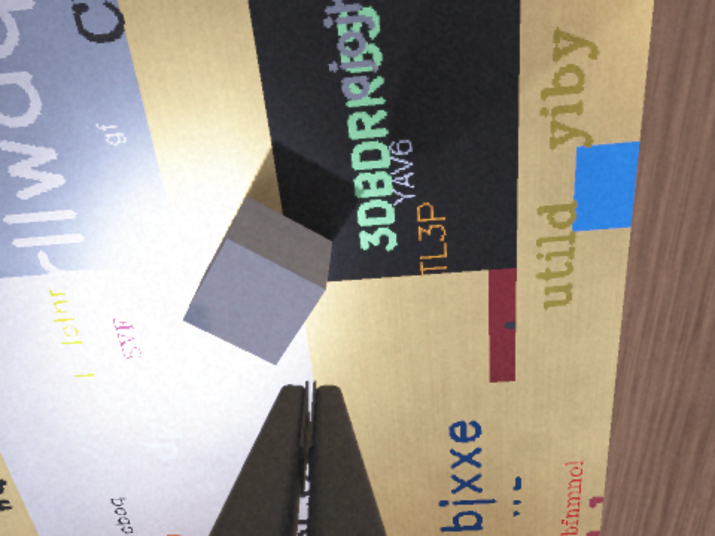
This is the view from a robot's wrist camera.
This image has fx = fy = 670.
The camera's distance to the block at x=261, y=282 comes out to 19.4 cm.
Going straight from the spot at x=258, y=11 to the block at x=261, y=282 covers 7.7 cm.
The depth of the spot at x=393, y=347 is 24.3 cm.
